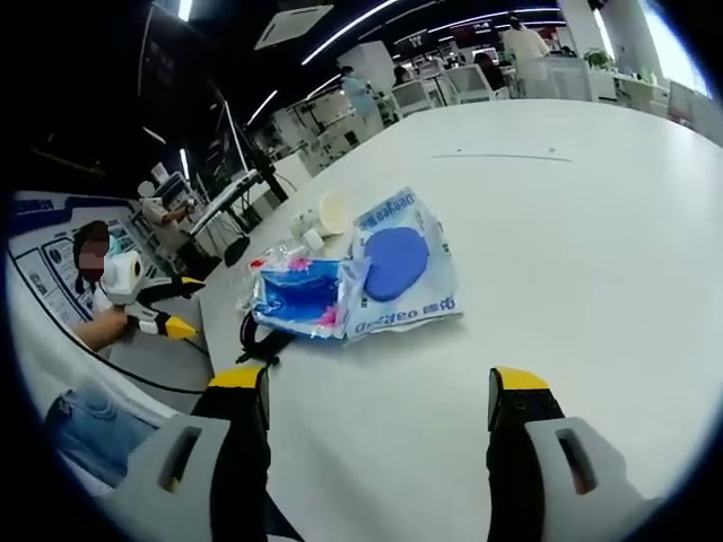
Where in the image do you see the cup, and how far from the camera (in m)? Answer: column 329, row 209, 0.356 meters
From where this photo was taken, how far away is the bright blue packet at column 304, row 296, in m? Tell me briefly. Answer: About 0.248 meters.
